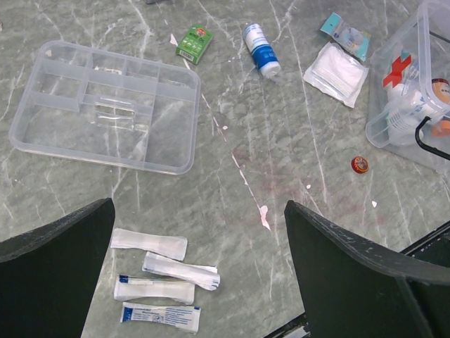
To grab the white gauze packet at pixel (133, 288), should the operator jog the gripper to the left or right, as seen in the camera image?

left

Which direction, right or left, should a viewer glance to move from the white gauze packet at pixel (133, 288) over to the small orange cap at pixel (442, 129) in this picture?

right

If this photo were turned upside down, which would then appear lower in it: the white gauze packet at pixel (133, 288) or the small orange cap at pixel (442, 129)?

the small orange cap

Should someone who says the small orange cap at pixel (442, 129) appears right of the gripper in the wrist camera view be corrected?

no

